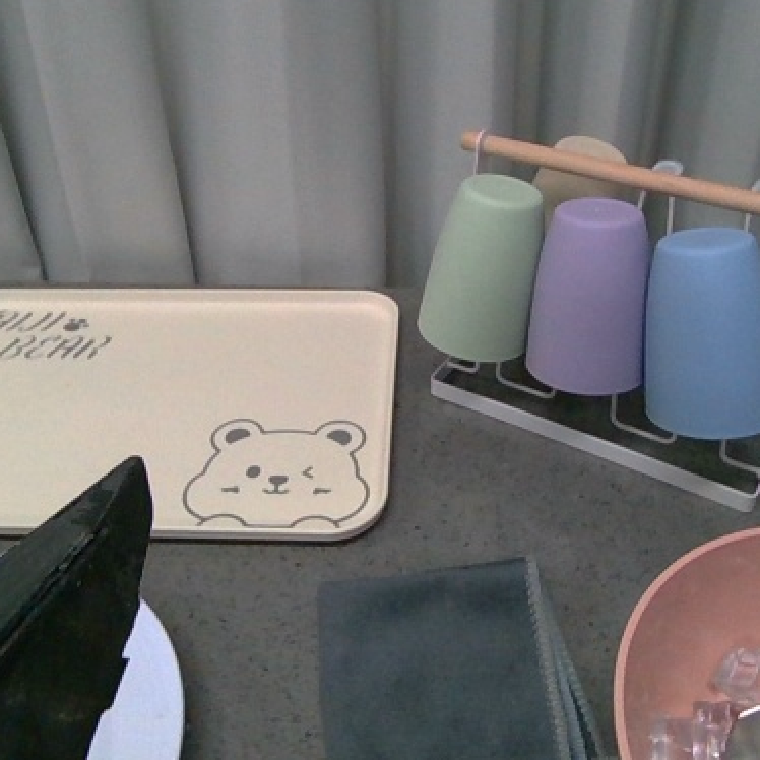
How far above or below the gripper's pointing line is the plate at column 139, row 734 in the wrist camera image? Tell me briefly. Looks like 274 millimeters down.
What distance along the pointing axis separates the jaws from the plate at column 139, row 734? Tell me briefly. Approximately 133 millimeters.
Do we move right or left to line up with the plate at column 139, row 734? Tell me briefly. I'm going with left.
